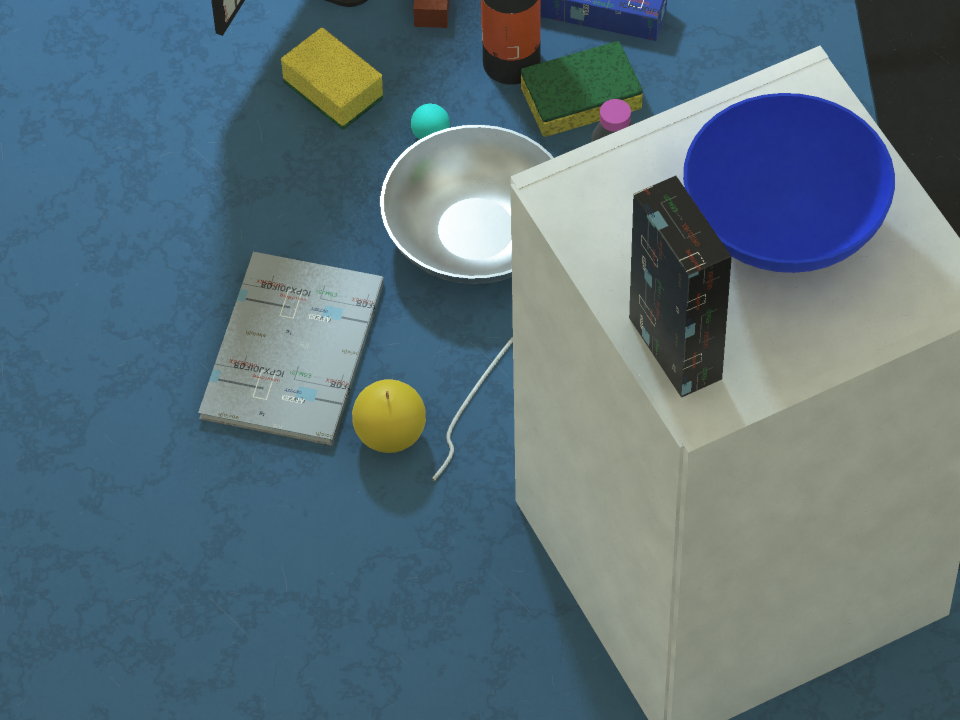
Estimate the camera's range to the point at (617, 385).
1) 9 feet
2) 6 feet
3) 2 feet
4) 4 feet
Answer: 1
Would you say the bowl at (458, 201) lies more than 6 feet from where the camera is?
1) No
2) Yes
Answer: 2
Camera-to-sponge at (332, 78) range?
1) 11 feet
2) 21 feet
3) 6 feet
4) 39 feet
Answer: 1
